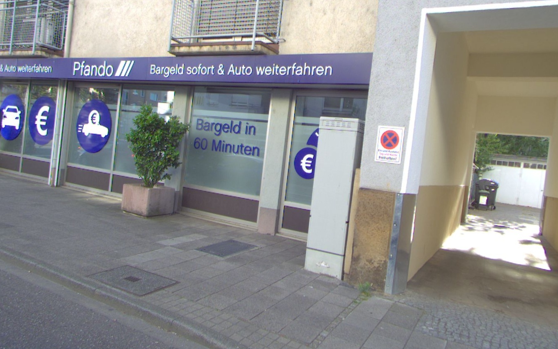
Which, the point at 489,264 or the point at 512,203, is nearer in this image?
the point at 489,264

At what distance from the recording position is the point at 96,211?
24.6ft

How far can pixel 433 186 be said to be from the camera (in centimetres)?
621

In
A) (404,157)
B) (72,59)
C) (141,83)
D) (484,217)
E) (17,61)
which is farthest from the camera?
(484,217)

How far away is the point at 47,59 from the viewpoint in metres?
9.21

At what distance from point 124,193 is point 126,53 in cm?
290

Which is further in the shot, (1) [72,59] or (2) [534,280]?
(1) [72,59]

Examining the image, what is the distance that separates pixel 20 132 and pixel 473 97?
12412 mm

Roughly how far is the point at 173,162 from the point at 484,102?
35.4 ft

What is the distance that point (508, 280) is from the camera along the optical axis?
604 centimetres

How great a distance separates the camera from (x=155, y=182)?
24.8 ft

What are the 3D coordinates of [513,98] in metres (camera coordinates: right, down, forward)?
(7.57, -2.37, 12.98)

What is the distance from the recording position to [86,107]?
31.0 feet

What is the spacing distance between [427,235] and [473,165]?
8.76m

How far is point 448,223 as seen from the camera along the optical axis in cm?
871

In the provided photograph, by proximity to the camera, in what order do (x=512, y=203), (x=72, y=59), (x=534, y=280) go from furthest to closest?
(x=512, y=203) → (x=72, y=59) → (x=534, y=280)

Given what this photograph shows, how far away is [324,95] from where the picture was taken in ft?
21.6

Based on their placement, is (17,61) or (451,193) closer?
(451,193)

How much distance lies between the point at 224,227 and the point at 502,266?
4846 millimetres

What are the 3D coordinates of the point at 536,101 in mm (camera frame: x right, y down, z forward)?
(8106, -2210, 12642)

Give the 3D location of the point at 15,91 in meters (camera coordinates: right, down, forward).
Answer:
(-7.49, -2.29, 11.58)

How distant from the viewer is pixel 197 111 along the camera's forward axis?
8125 millimetres

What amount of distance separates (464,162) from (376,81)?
7.61 meters
